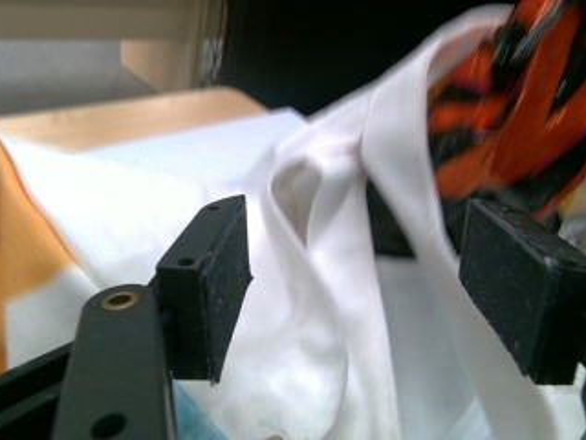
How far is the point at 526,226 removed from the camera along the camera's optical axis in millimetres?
86

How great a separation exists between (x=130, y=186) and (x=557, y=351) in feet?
0.874

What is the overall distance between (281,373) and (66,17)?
1.523m

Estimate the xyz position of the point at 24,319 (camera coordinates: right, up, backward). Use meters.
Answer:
(-0.121, -0.045, -0.186)

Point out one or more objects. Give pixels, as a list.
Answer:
- strap (423, 209)

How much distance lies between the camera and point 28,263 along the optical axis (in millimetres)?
198

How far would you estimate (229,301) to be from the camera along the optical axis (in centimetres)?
9.0

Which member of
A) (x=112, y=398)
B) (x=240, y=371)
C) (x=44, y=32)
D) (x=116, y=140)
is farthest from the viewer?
(x=44, y=32)

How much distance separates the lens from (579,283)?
2.65 inches

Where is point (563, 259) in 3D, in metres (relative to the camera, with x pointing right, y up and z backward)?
(0.049, -0.007, -0.069)

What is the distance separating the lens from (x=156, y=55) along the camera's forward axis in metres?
1.864

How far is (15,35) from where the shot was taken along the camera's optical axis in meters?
1.250

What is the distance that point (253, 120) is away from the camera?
1.379 feet

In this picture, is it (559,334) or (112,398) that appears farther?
(559,334)

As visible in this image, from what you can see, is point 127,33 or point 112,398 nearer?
point 112,398

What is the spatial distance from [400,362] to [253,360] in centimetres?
9.1

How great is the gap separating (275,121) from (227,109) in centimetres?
6.9

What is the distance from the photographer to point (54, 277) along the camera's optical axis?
0.639 ft
